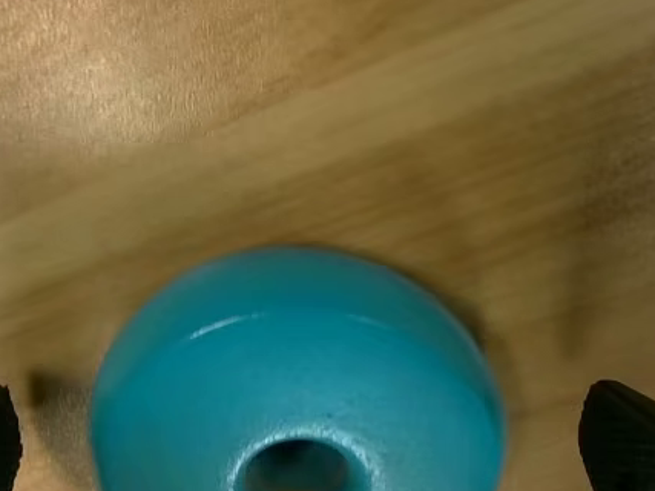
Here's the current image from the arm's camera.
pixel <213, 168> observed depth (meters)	0.087
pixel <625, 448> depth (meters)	0.075
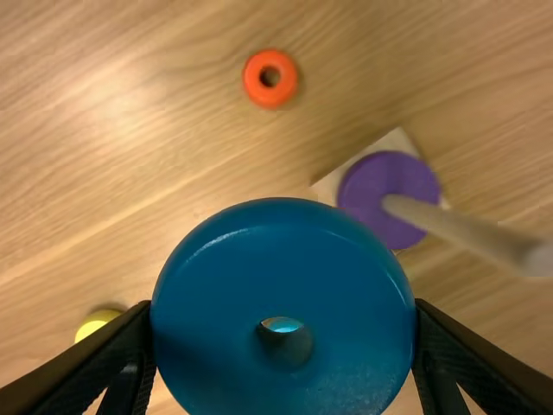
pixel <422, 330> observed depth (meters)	0.074
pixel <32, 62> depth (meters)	0.271
